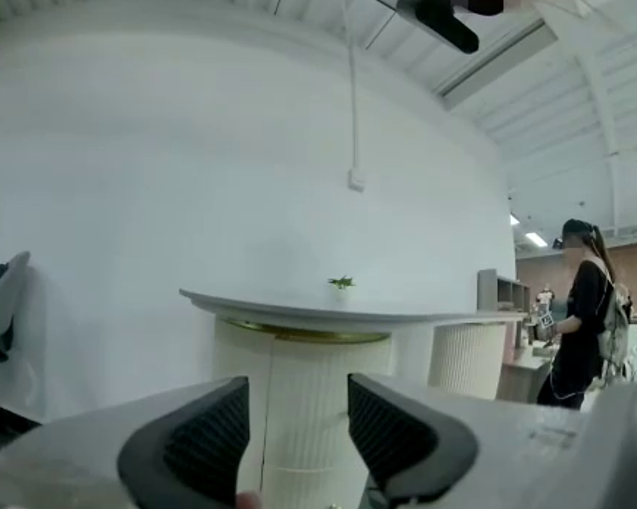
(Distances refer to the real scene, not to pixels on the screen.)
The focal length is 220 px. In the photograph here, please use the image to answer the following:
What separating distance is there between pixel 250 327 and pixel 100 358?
707 mm

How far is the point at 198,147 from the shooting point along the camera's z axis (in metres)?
0.741

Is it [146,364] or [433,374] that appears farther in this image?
[433,374]

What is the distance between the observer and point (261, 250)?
0.797 meters

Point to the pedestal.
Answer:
(308, 470)

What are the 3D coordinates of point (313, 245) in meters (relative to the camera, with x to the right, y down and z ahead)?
(-0.020, -0.036, 0.890)

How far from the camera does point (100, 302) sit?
1.740 feet

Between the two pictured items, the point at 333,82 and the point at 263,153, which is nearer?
the point at 263,153

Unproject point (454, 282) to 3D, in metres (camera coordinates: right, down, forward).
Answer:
(0.843, 0.166, 1.275)

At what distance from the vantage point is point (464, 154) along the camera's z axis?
1.597 m

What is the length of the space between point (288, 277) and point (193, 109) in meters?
0.818

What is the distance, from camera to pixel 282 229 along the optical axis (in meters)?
0.843

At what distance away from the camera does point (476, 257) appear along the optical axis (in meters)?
1.435

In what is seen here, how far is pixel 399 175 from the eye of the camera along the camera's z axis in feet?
3.876

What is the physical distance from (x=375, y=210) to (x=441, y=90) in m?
1.534

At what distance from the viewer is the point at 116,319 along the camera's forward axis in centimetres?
54.9

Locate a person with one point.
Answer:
(587, 321)

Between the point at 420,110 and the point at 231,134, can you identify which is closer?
the point at 231,134

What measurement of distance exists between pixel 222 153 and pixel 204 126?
149 millimetres
